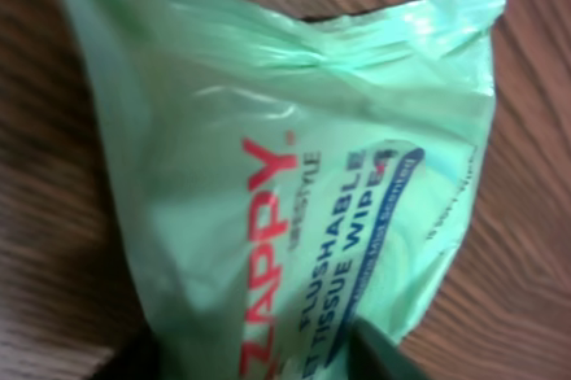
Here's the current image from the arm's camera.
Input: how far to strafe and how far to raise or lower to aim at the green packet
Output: right: 7 mm and up: 51 mm
